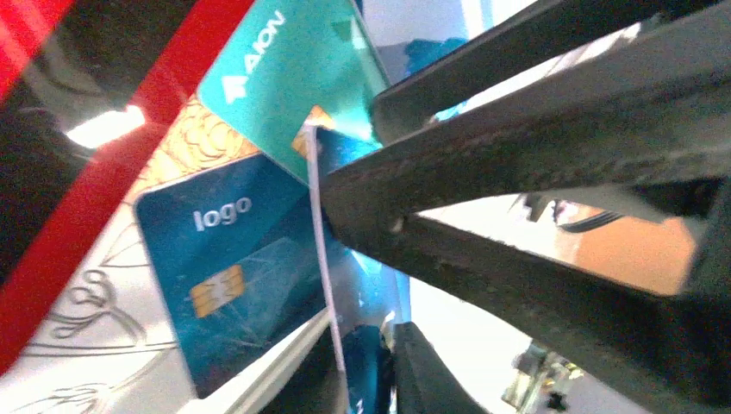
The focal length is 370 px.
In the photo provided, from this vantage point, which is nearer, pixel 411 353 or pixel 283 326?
pixel 411 353

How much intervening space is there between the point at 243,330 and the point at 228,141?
0.154 ft

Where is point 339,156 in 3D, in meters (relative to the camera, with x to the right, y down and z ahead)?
(-0.006, -0.011, 0.087)

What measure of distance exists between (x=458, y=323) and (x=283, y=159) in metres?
0.190

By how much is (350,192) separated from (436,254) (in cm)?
1.8

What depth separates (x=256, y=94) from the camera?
69 millimetres

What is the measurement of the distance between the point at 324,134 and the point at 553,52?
51mm

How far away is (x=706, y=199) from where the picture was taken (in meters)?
0.084

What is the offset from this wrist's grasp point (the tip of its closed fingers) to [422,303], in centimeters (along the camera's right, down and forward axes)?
(2.4, 1.1, 7.8)

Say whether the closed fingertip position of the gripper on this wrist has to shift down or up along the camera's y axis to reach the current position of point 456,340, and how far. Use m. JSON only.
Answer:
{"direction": "down", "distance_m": 0.054}

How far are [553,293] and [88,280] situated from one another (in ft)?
0.243

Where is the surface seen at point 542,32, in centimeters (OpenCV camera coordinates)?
(3.5, -3.5, 7.4)

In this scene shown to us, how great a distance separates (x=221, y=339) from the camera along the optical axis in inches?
3.33

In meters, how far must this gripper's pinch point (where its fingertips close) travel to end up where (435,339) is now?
0.128

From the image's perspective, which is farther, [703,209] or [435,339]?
[435,339]

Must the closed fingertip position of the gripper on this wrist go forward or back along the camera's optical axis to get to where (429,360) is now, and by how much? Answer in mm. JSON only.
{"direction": "back", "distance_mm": 28}

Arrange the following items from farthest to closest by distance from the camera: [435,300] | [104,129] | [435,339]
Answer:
[435,339] > [435,300] > [104,129]

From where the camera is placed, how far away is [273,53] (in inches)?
2.71

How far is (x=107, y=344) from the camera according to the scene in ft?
0.209

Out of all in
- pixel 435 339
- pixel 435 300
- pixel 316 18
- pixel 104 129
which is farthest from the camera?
pixel 435 339

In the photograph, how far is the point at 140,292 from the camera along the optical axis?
0.213ft

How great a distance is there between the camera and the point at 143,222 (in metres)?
0.061

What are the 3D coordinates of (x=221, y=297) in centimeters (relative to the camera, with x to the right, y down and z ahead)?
(-3.1, 2.0, 8.0)

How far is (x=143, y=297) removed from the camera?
0.216 ft

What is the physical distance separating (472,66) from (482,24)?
5.7 cm

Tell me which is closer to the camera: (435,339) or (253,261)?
(253,261)

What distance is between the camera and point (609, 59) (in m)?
0.041
